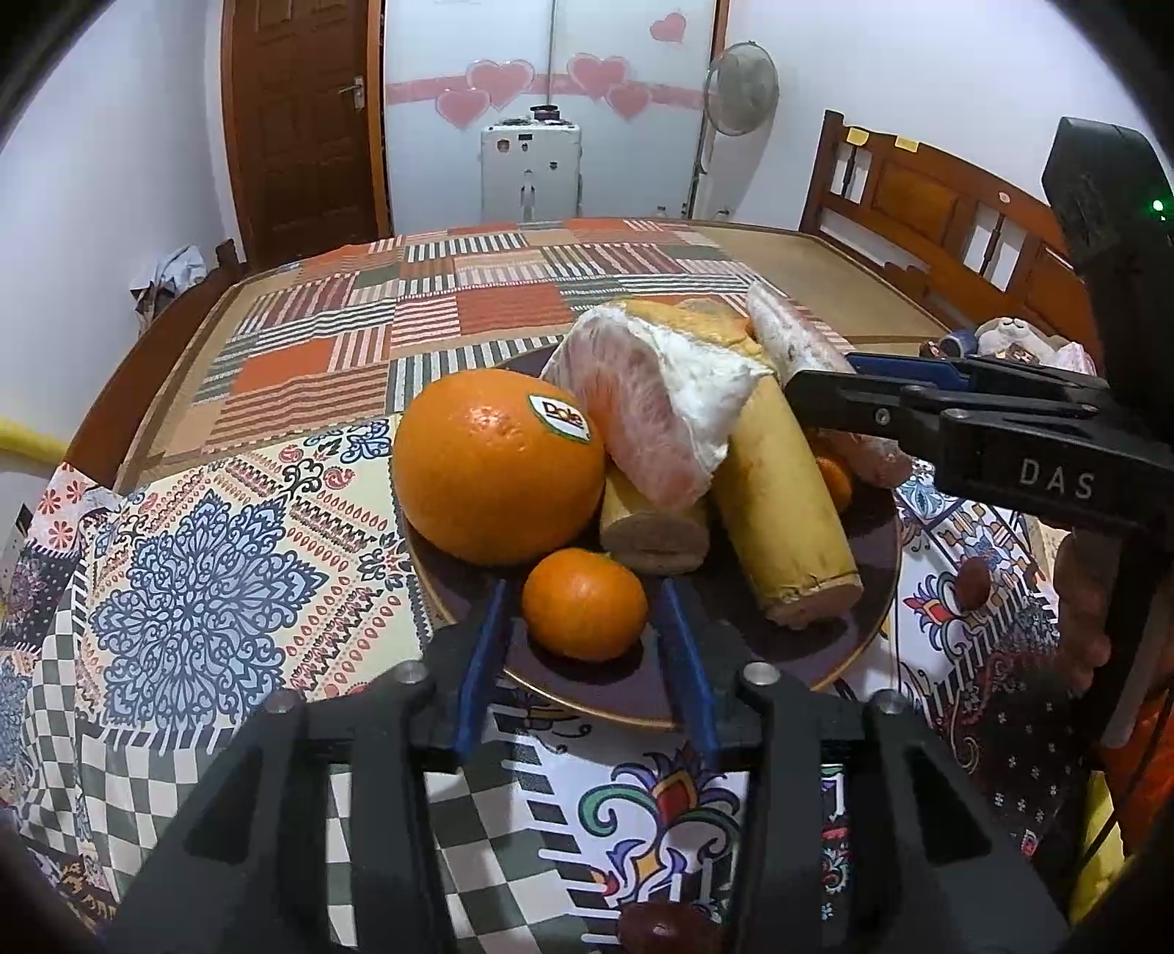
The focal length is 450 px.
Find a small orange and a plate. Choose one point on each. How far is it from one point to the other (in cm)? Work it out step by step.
Small orange: pixel (585, 607), depth: about 10.1 cm
Plate: pixel (625, 690), depth: about 11.1 cm
Difference across the image: about 2.9 cm
Depth difference = 11.1 - 10.1 = 1.0 cm
Total distance = sqrt(difference across the image^2 + depth difference^2) = sqrt(2.9^2 + 1.0^2) = 3.1 cm
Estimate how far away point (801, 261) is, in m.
1.08
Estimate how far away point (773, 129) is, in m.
1.34
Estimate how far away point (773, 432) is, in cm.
12.5
